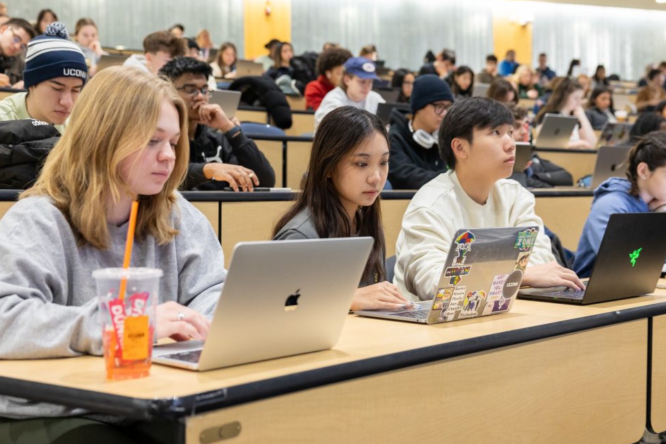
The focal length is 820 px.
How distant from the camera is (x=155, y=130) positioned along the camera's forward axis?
57.8 inches

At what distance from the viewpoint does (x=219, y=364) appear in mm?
1211

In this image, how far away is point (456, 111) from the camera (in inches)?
97.0

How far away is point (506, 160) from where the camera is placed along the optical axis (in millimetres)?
2372

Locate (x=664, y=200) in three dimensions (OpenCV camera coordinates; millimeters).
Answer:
(1229, -79, 3033)

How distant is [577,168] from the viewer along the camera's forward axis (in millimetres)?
5458

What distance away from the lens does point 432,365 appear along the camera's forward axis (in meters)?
1.40

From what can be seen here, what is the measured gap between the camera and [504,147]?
2.39m

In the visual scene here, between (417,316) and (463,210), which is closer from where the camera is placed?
(417,316)

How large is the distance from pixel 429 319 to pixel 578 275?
1.54 meters

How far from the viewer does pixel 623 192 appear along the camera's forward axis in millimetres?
2993

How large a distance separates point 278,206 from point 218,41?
10.4 m

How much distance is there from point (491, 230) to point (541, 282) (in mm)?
545

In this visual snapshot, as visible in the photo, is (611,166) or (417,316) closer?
(417,316)

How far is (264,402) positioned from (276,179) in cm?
319

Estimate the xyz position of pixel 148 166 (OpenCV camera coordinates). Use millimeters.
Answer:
(-332, -99, 1477)

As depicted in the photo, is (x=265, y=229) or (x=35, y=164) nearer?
(x=35, y=164)

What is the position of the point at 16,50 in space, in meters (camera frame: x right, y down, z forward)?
(-2.08, -1.12, 5.39)

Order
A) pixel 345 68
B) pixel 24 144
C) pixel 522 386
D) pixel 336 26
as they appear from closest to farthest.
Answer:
pixel 522 386
pixel 24 144
pixel 345 68
pixel 336 26

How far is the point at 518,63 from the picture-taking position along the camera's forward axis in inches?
563

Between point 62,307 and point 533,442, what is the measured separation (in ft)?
3.04

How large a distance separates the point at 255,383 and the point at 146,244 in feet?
1.77

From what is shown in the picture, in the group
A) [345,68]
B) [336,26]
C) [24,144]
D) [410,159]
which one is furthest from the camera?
[336,26]
